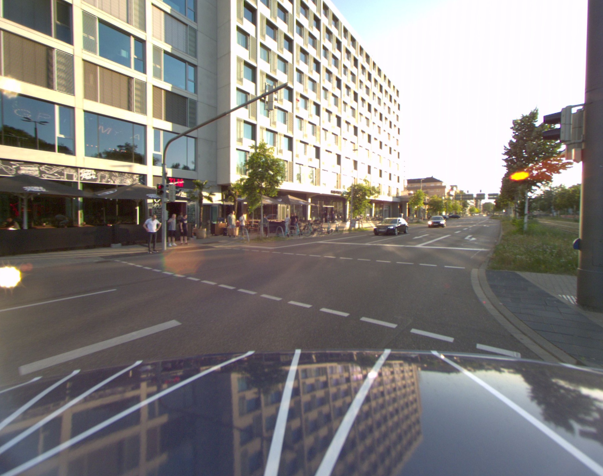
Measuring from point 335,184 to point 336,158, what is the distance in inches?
148

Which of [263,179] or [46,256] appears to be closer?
[46,256]

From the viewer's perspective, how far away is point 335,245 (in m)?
15.4

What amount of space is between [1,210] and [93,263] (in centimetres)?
908

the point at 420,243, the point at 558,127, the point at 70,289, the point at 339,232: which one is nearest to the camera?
the point at 558,127

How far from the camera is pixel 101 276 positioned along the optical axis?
8134 mm

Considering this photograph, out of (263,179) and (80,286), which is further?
(263,179)

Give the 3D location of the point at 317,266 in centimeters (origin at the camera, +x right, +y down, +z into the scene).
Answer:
(53, 93, 893)

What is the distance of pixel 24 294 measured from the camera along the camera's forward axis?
20.3 feet

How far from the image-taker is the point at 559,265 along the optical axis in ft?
23.5

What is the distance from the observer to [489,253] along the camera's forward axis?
36.9 feet

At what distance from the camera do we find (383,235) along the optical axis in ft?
72.0

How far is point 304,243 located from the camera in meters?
17.1

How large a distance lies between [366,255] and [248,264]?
189 inches

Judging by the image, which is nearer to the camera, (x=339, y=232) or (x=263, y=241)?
(x=263, y=241)

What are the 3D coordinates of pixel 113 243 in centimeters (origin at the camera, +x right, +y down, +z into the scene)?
(-947, 27, 1328)

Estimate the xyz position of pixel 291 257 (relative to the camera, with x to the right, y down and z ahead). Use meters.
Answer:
(-0.39, 0.78, 10.91)

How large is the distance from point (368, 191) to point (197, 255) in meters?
20.3

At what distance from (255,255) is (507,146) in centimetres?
1736

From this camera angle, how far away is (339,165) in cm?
3863

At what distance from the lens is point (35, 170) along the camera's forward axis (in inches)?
585

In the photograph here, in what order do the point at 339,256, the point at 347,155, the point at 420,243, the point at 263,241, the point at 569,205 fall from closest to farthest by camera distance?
the point at 339,256
the point at 420,243
the point at 263,241
the point at 347,155
the point at 569,205

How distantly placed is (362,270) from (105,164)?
18.6 metres
